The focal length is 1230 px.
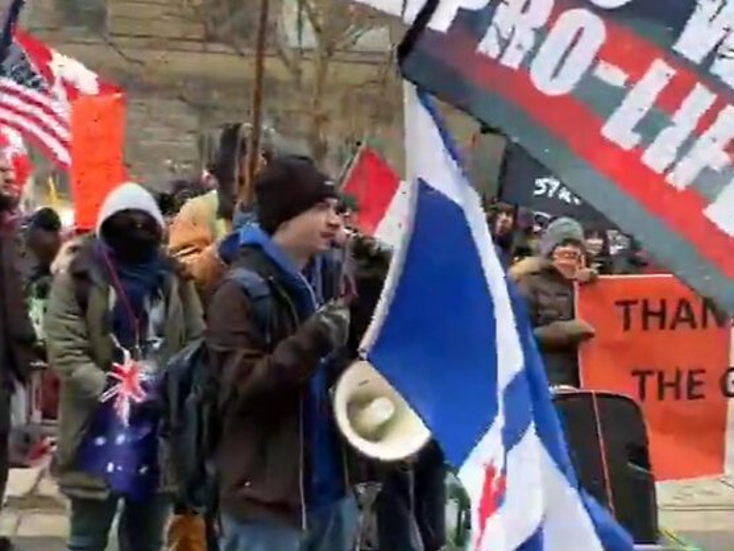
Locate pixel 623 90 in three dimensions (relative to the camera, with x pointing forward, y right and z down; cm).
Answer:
(178, 37, -27)

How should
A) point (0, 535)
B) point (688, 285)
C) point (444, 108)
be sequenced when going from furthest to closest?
point (0, 535) → point (444, 108) → point (688, 285)

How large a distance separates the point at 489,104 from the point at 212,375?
1.71 metres

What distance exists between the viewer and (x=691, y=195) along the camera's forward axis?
178cm

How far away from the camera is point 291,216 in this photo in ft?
10.9

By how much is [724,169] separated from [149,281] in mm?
3138

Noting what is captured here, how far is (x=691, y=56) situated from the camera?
5.77ft

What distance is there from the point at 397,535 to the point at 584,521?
1.91 metres

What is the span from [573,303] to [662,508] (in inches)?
62.4

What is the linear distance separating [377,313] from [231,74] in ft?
46.7

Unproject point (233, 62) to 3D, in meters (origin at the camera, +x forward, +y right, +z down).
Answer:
(15.58, -1.68, -2.68)

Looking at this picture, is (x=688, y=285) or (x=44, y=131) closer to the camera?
(x=688, y=285)

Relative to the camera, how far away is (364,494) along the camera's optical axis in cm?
411

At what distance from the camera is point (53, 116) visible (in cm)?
837

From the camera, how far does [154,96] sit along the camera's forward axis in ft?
60.4

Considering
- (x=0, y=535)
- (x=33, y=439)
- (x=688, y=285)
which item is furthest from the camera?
(x=33, y=439)

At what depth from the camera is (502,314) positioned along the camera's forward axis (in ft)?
7.90

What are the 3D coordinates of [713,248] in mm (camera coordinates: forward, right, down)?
(1769, 497, -38)

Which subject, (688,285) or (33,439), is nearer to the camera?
(688,285)

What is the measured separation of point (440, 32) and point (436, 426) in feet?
2.93

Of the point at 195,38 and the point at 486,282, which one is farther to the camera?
the point at 195,38

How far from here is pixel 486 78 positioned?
73.0 inches

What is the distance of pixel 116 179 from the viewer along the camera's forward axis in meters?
7.09
